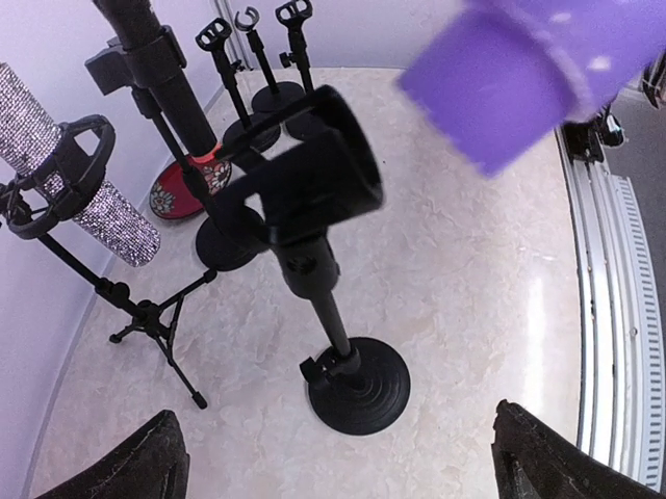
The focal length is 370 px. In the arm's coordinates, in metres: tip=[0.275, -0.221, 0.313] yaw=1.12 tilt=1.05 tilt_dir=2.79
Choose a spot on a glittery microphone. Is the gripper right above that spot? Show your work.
Glittery microphone: pixel (31, 135)
Going straight down, the gripper lands at: (388, 454)
Offset right in the picture ≈ -0.168 m
Offset up in the picture ≈ 0.133 m
Picture right, in the arm's axes = (cos(yaw), sin(yaw)) = (cos(1.12), sin(1.12)) = (0.436, 0.900)
Picture up, in the arm's axes = (-sin(yaw), cos(yaw)) = (-0.900, 0.436)
Move = offset right * picture right + offset up * picture up = -0.168 * (0.436, 0.900) + 0.133 * (-0.900, 0.436) = (-0.193, -0.093) m
Target = tip + move = (0.275, -0.221) + (-0.193, -0.093) = (0.082, -0.314) m
Distance to move = sqrt((-0.193)^2 + (-0.093)^2) = 0.214 m
Lined up (within 0.02 m)? 0.214 >= 0.02, so no
